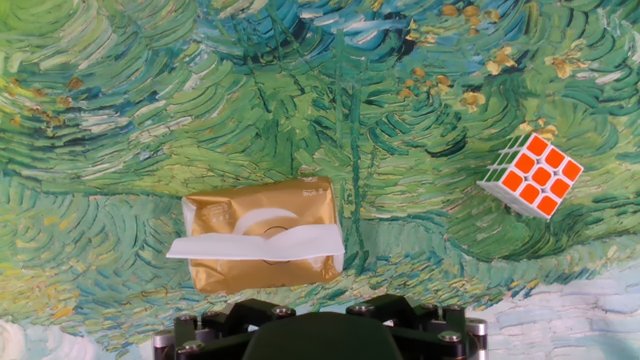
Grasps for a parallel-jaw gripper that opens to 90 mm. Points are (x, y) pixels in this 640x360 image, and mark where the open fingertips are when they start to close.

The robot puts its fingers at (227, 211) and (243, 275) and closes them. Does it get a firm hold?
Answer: Yes

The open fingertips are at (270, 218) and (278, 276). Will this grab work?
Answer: Yes

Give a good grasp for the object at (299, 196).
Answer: [[241, 169], [269, 271]]

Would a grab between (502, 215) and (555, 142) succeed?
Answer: Yes

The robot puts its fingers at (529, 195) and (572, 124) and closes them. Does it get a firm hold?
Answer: No

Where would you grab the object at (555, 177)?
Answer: [[483, 200], [562, 148]]

